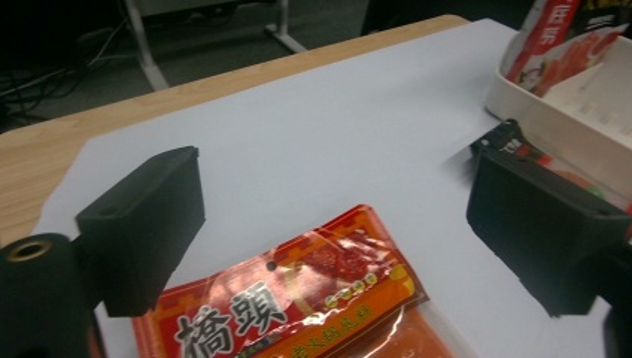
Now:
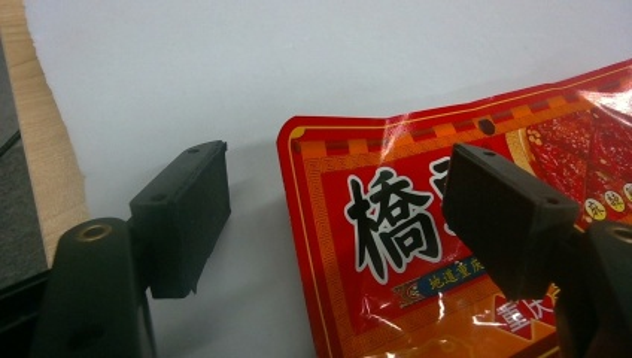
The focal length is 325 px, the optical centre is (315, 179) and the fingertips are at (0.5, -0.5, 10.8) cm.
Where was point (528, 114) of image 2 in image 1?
[298, 251]
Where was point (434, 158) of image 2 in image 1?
[234, 293]
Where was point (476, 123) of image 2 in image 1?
[264, 265]
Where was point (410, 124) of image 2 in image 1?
[223, 276]
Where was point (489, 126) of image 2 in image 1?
[273, 265]
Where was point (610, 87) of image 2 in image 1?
[350, 222]
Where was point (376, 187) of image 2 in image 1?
[198, 318]
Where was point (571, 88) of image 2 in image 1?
[327, 228]
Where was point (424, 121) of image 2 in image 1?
[232, 273]
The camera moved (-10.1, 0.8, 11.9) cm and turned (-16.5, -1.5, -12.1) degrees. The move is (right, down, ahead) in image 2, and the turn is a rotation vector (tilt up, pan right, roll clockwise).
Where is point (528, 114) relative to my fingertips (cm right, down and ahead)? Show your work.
Same point in image 1: (298, 251)
Lens distortion: small
Corrected for the turn = (298, 251) rotated by (16.5, 1.5, 12.1) degrees = (302, 153)
Parallax in x = 302 - 528 = -226 px
Pixels from centre = 302 - 315 = -13 px
Depth = (focal length * move right - pixels from centre * move ahead) / parallax = (325 * (-10.1) - (-13) * 11.9) / (-226) = (-3282.5 - (-154.7)) / (-226) = -3127.8 / (-226) = 13.8 cm
Right of the camera = (x - centre x) * depth / focal length = (528 - 315) * 13.8 / 325 = 9.0 cm
Down from the camera = (y - centre y) * depth / focal length = (114 - 179) * 13.8 / 325 = -2.8 cm
From the fingertips = (right, down, depth) - fingertips = (9.0, -2.8, 13.8) - (0.5, -0.5, 10.8) = (8.5, -2.3, 3.0) cm
Between the fingers? no
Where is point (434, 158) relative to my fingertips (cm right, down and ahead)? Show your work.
Same point in image 1: (234, 293)
Lens distortion: small
Corrected for the turn = (234, 293) rotated by (16.5, 1.5, 12.1) degrees = (235, 178)
Parallax in x = 235 - 434 = -199 px
Pixels from centre = 235 - 315 = -80 px
Depth = (focal length * move right - pixels from centre * move ahead) / parallax = (325 * (-10.1) - (-80) * 11.9) / (-199) = (-3282.5 - (-952)) / (-199) = -2330.5 / (-199) = 11.7 cm
Right of the camera = (x - centre x) * depth / focal length = (434 - 315) * 11.7 / 325 = 4.3 cm
Down from the camera = (y - centre y) * depth / focal length = (158 - 179) * 11.7 / 325 = -0.8 cm
From the fingertips = (right, down, depth) - fingertips = (4.3, -0.8, 11.7) - (0.5, -0.5, 10.8) = (3.8, -0.3, 0.9) cm
Between the fingers? maybe
